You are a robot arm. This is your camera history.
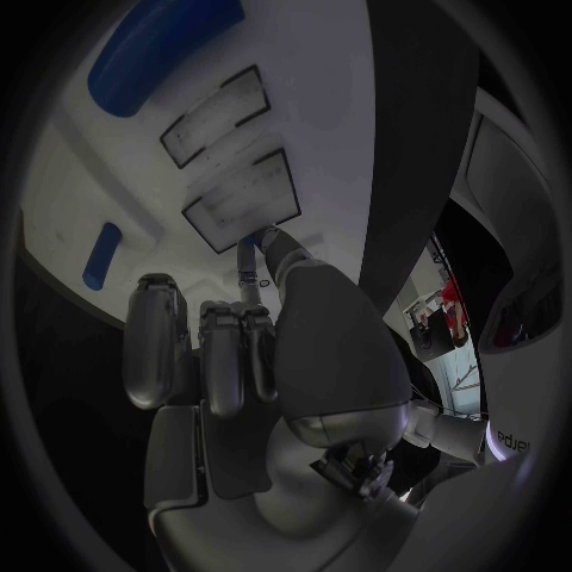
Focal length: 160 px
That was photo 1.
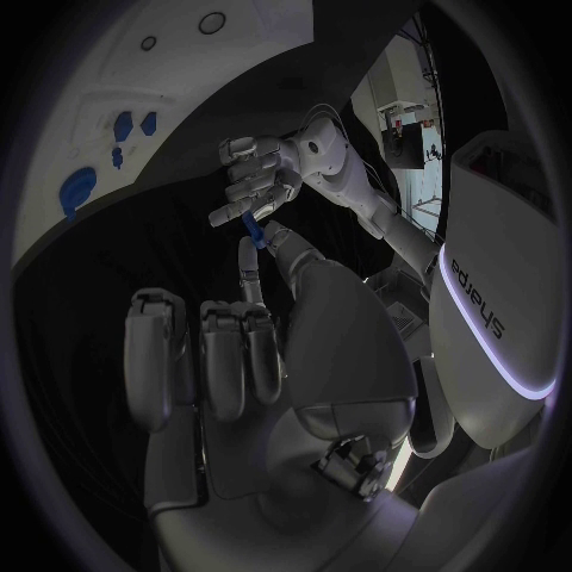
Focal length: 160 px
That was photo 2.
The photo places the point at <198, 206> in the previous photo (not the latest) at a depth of 83mm.
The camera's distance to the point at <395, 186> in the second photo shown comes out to 1162mm.
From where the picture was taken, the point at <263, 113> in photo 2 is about 299mm away.
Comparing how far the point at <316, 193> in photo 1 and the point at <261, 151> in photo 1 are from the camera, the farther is the point at <316, 193> in photo 1.
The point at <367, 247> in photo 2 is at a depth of 1373mm.
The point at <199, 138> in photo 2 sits 270mm from the camera.
